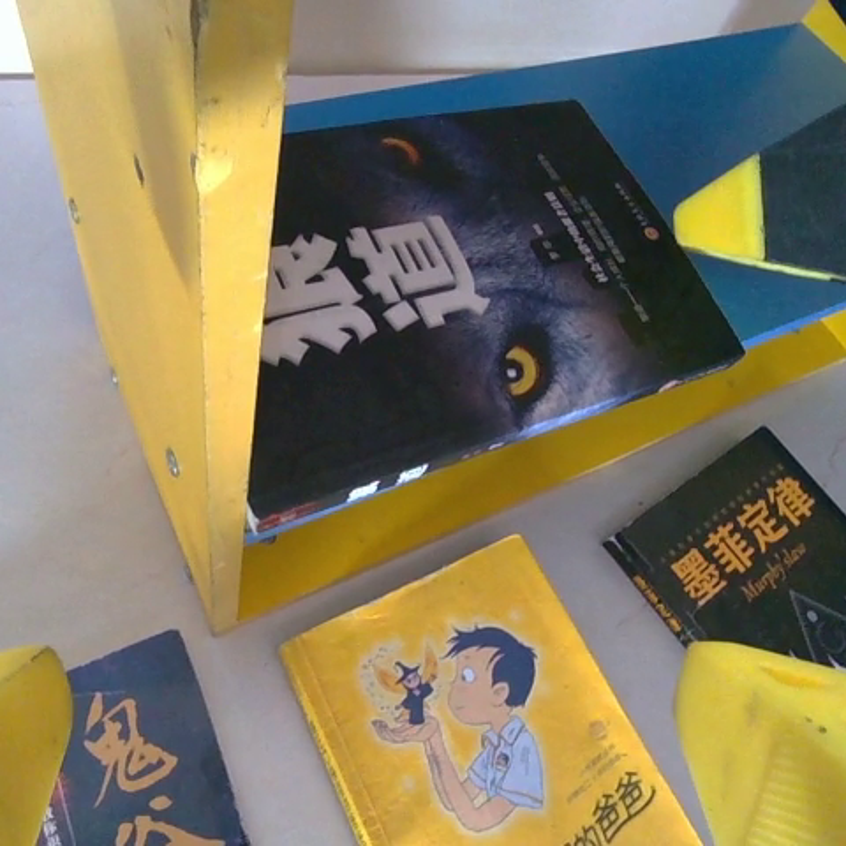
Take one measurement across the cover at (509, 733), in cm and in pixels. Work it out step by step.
True size ≈ 14.4 cm
Edges: (346, 810), (608, 688)
Size in the image = sqrt((608 - 346)^2 + (810 - 688)^2) = 289 px
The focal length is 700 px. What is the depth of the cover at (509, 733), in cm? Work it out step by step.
Distance = focal length * true size / size in the image = 700 * 14.4 / 289 = 34.9 cm
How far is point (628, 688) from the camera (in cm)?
37.5
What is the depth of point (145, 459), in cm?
39.0
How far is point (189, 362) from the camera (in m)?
0.150
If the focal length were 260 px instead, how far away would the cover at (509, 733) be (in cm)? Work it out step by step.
Distance = focal length * true size / size in the image = 260 * 14.4 / 289 = 13.0 cm
